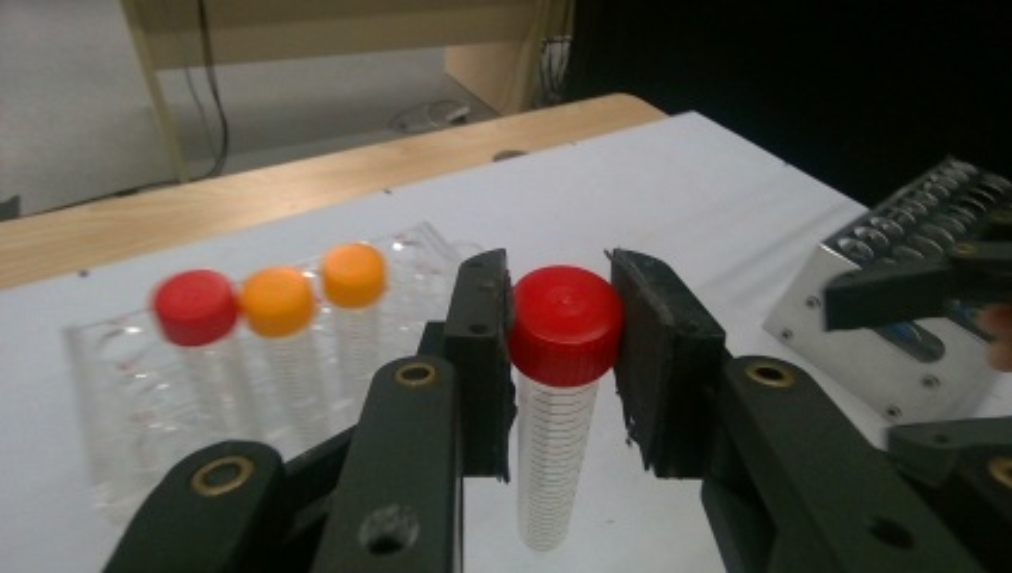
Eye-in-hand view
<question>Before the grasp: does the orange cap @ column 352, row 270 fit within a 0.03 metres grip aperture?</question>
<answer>Yes</answer>
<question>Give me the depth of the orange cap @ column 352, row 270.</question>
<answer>0.164 metres</answer>
